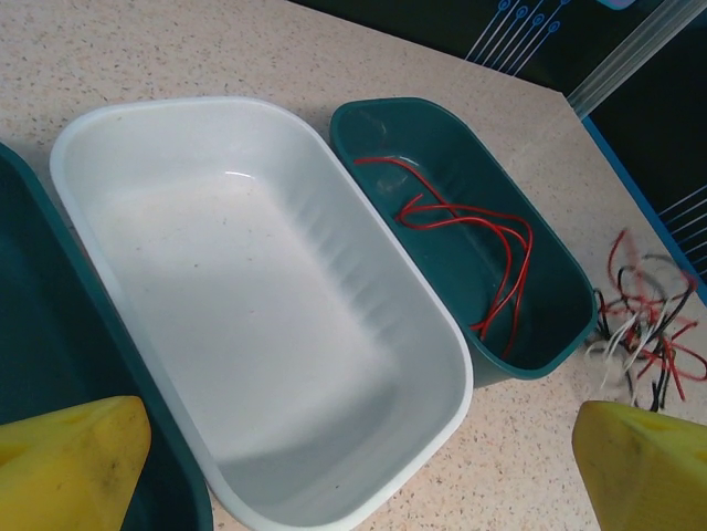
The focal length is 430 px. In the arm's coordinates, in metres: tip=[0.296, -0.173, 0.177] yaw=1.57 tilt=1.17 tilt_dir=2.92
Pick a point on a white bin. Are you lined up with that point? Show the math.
White bin: at (253, 288)
Spot straight below the gripper: (241, 490)
Offset right in the picture ≈ 0.002 m
Offset up in the picture ≈ 0.129 m
Picture right, in the arm's axes = (cos(yaw), sin(yaw)) = (cos(1.57), sin(1.57)) = (0.001, 1.000)
Picture up, in the arm's axes = (-sin(yaw), cos(yaw)) = (-1.000, 0.001)
Move = offset right × picture right + offset up × picture up = 0.002 × (0.001, 1.000) + 0.129 × (-1.000, 0.001) = (-0.129, 0.002) m
Target = tip + move = (0.296, -0.173) + (-0.129, 0.002) = (0.167, -0.171) m
Length of the move = √((-0.129)² + 0.002²) = 0.129 m
Lined up (within 0.02 m)? 0.129 ≥ 0.02, so no
